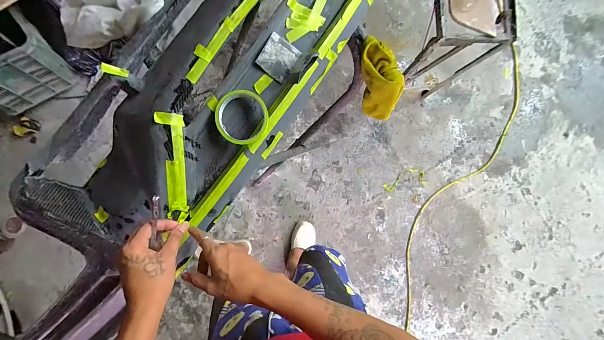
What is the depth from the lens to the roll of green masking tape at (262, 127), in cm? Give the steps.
Edge pixels: (241, 89), (241, 145)
Physical size across the view ≈ 9.5 cm
Size in pixels = 145 − 89 = 56 px
Focal length ≈ 270 px
Depth = focal length × physical size / size in pixels = 270 × 9.5 / 56 = 45.8 cm
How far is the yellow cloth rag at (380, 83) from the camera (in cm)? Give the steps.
Edge pixels: (379, 40), (381, 120)
Physical size across the view ≈ 18.4 cm
Size in pixels = √((381 − 379)² + (120 − 40)²) = 80 px
Depth = focal length × physical size / size in pixels = 270 × 18.4 / 80 = 62.1 cm
